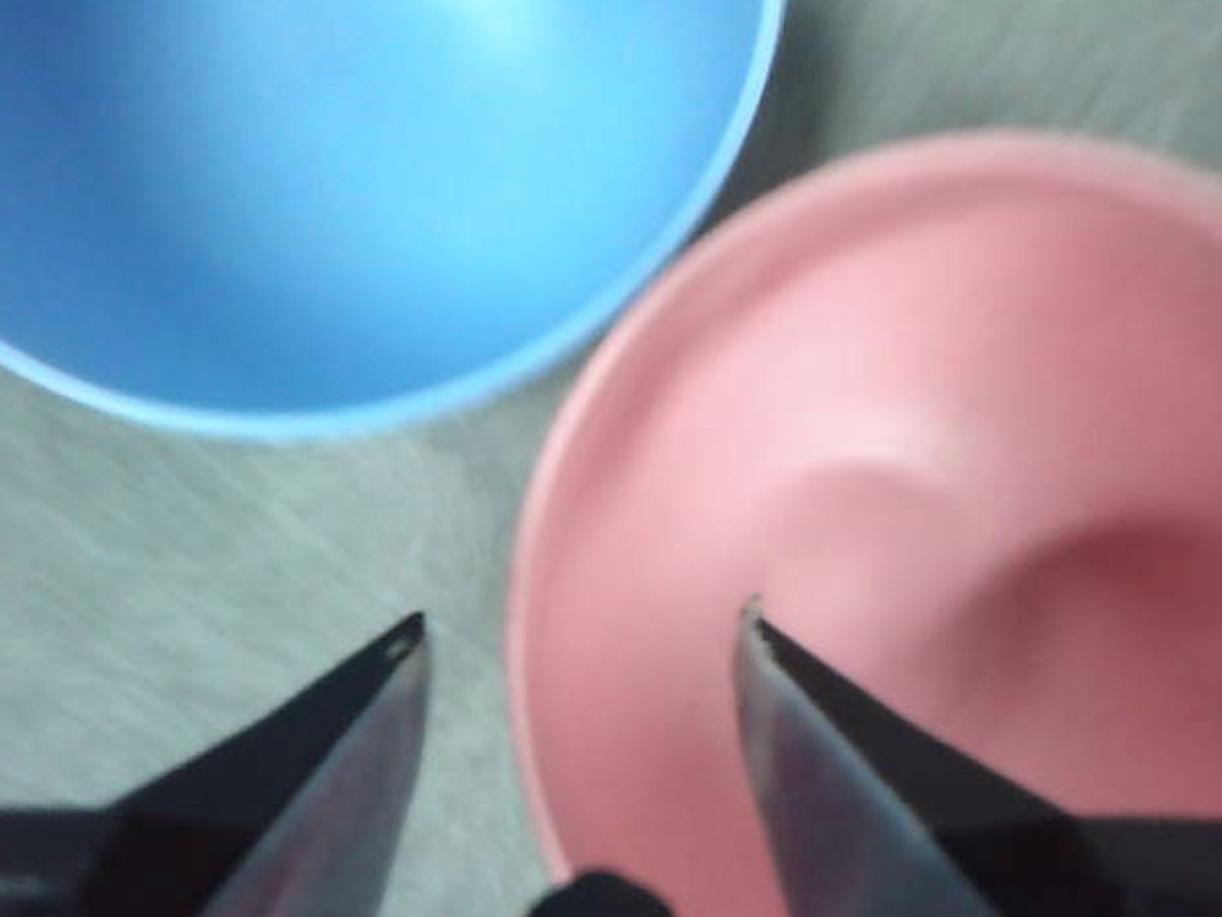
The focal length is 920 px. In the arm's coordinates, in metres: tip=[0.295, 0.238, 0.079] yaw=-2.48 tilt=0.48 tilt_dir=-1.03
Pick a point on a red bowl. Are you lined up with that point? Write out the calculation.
Red bowl: at (918, 525)
Where the gripper would land: (578, 629)
Error right in the picture ≈ 0.073 m
Error up in the picture ≈ 0.019 m
Picture right, in the arm's axes = (cos(yaw), sin(yaw)) = (cos(-2.48), sin(-2.48)) = (-0.789, -0.614)
Picture up, in the arm's axes = (-sin(yaw), cos(yaw)) = (0.614, -0.789)
Move = error right * picture right + error up * picture up = 0.073 * (-0.789, -0.614) + 0.019 * (0.614, -0.789) = (-0.046, -0.060) m
Goal = tip + move = (0.295, 0.238) + (-0.046, -0.060) = (0.249, 0.178) m
Length of the move = sqrt((-0.046)^2 + (-0.060)^2) = 0.076 m
Lined up (within 0.02 m)? 0.076 >= 0.02, so no
